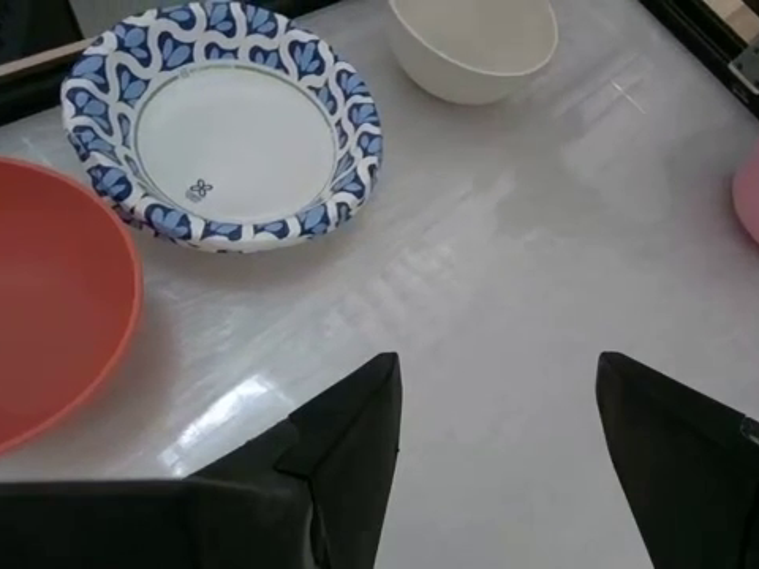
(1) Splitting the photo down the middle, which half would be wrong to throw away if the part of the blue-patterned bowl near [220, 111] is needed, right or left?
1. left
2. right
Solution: 1. left
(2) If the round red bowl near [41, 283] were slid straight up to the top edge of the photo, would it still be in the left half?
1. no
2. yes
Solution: 2. yes
